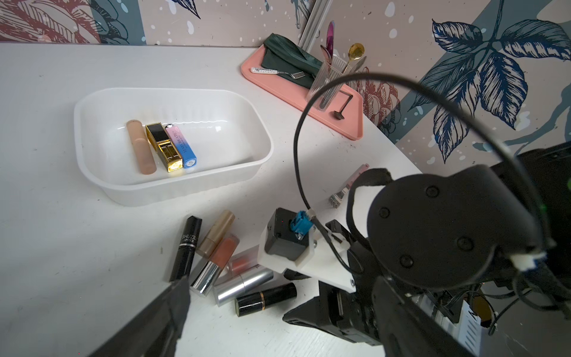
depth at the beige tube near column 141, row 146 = 29.6 centimetres.
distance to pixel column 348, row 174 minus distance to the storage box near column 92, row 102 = 21.2 centimetres.
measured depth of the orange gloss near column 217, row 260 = 25.5 centimetres.
